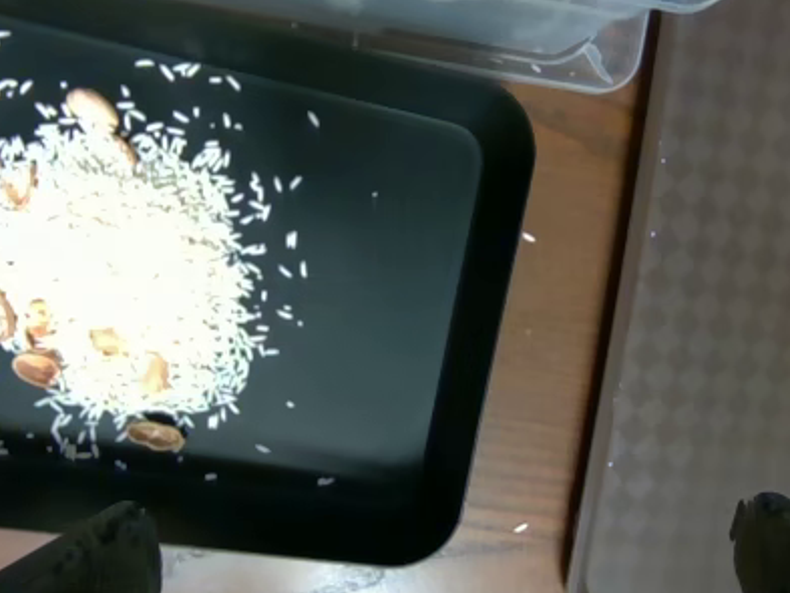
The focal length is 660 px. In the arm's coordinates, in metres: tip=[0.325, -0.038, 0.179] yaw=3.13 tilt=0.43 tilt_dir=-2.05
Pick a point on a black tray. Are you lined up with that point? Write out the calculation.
Black tray: pixel (411, 161)
Spot straight below the gripper: (348, 349)
Gap right in the image ≈ 0.026 m
Gap up in the image ≈ 0.079 m
Image right, in the arm's axes = (cos(yaw), sin(yaw)) = (cos(3.13), sin(3.13)) = (-1.000, 0.012)
Image up, in the arm's axes = (-sin(yaw), cos(yaw)) = (-0.012, -1.000)
Move = gap right · image right + gap up · image up = 0.026 · (-1.000, 0.012) + 0.079 · (-0.012, -1.000) = (-0.027, -0.079) m
Target = tip + move = (0.325, -0.038) + (-0.027, -0.079) = (0.298, -0.117) m
Length of the move = √((-0.027)² + (-0.079)²) = 0.083 m
Lined up (within 0.02 m)? 0.083 ≥ 0.02, so no
